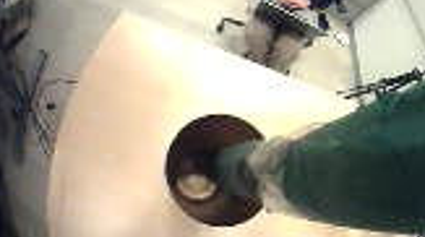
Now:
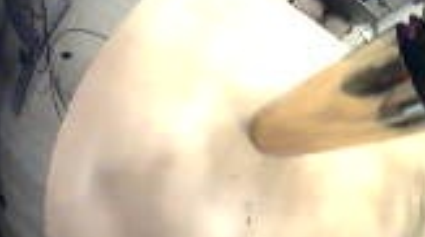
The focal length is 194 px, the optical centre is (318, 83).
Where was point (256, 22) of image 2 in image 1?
[172, 80]
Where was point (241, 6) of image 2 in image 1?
[156, 68]
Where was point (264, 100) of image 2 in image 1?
hidden
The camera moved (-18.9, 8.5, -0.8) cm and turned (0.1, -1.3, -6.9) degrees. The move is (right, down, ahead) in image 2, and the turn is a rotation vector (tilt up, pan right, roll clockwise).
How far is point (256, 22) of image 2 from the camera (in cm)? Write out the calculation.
Same point in image 1: (172, 80)
Lens distortion: too large to triangulate
Depth ≈ 39.3 cm
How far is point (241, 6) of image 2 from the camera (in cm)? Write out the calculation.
Same point in image 1: (156, 68)
Lens distortion: too large to triangulate
Depth ≈ 37.8 cm
